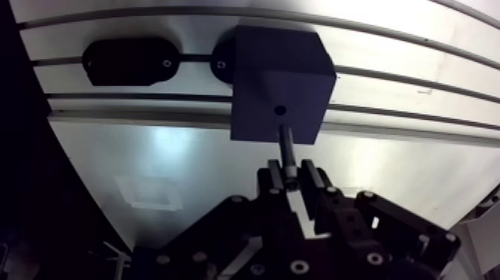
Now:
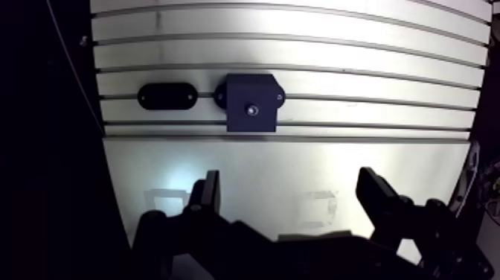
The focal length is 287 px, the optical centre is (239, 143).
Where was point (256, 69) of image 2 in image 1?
[289, 21]
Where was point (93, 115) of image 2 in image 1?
[31, 86]
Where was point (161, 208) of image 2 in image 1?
[140, 193]
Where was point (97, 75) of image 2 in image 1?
[21, 32]
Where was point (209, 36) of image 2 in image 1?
out of view
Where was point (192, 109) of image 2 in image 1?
[172, 80]
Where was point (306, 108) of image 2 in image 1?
[361, 89]
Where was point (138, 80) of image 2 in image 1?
[81, 36]
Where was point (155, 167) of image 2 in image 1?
[125, 152]
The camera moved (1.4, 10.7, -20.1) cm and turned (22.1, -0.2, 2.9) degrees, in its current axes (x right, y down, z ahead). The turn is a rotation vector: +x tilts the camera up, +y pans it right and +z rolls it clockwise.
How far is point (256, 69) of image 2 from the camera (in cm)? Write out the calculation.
Match in image 1: (289, 21)
Lens distortion: too large to triangulate
Depth ≈ 45.6 cm
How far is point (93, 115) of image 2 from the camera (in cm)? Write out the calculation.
Match in image 1: (31, 86)
Lens distortion: too large to triangulate
Depth ≈ 49.1 cm
